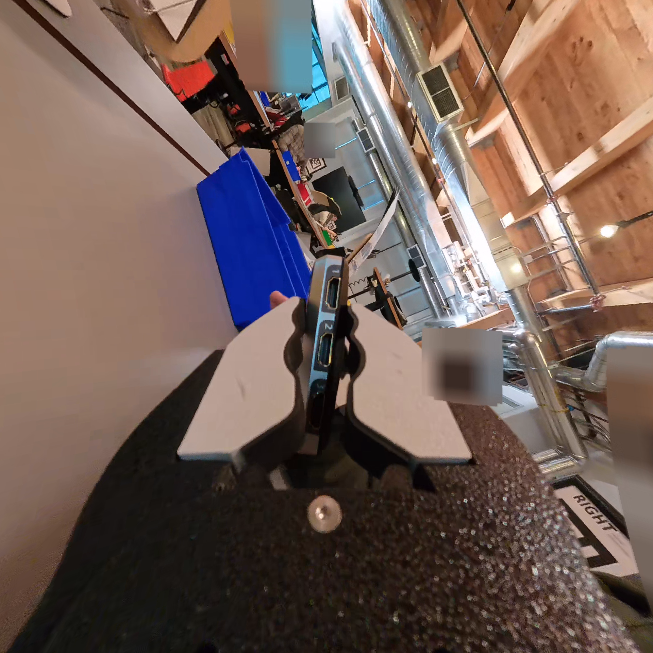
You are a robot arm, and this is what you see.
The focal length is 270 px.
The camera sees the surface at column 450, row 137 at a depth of 340 centimetres.
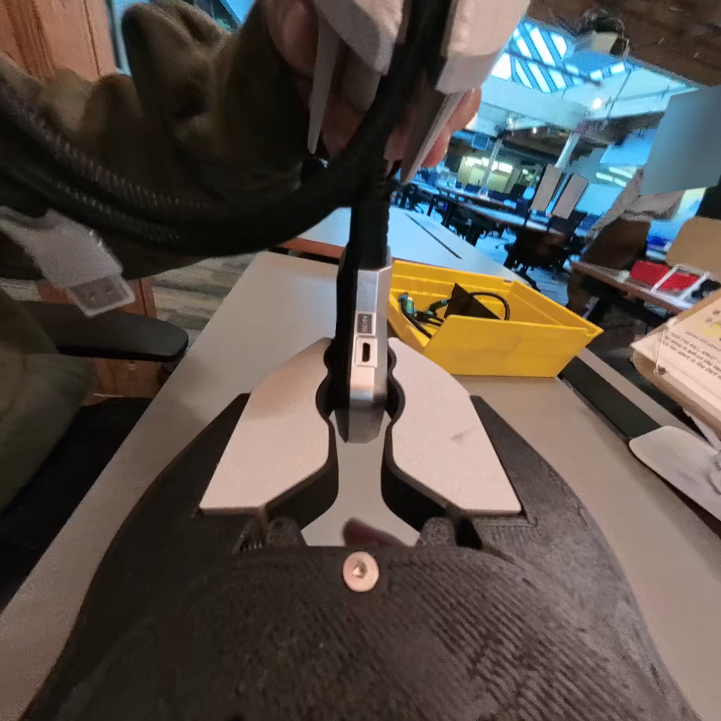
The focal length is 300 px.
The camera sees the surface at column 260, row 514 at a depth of 6 centimetres.
